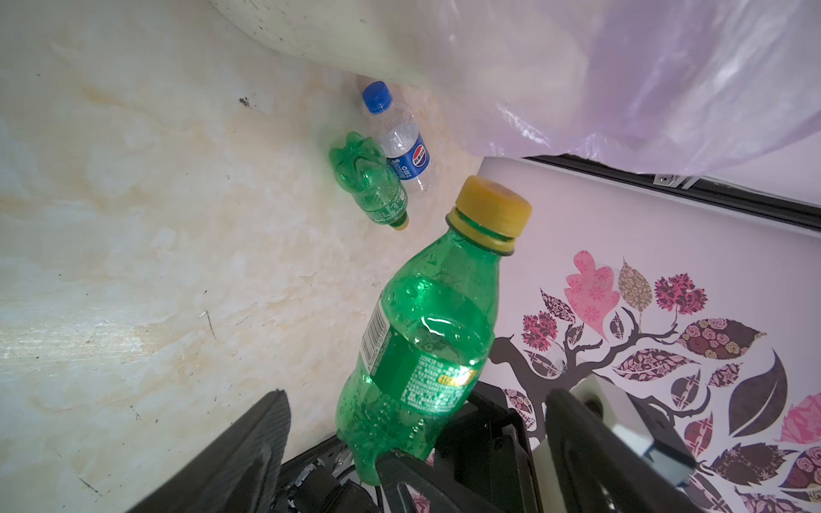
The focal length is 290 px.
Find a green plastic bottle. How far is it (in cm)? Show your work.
Location: (429, 332)
Edges: (374, 309), (487, 356)
Apparent span = √((487 - 374)² + (356 - 309)²) = 122 px
Real span ≈ 6.4 cm
Distance = focal length · real span / apparent span = 290 · 6.4 / 122 = 15.2 cm
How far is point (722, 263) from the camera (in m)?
0.583
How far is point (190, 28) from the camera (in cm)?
19.2
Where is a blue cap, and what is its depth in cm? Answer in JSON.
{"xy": [377, 97], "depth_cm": 32.1}
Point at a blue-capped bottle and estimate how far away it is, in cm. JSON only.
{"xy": [394, 129], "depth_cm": 35.0}
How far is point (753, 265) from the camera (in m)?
0.566
